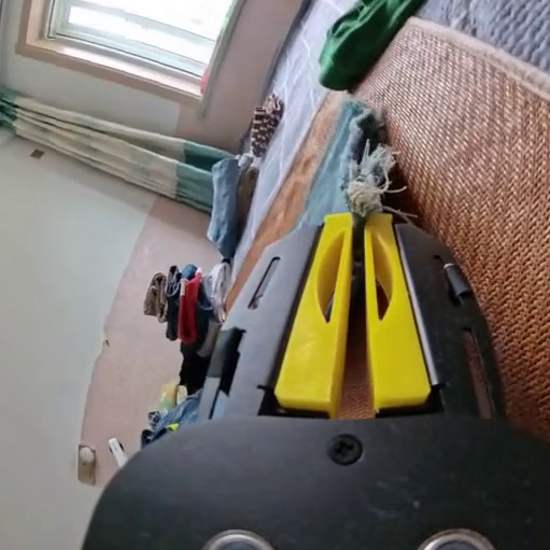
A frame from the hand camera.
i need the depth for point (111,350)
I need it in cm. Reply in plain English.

Point (111,350) sits about 190.5 cm away.

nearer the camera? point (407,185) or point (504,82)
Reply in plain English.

Point (504,82), I think.

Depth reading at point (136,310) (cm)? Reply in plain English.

Its depth is about 214.1 cm.

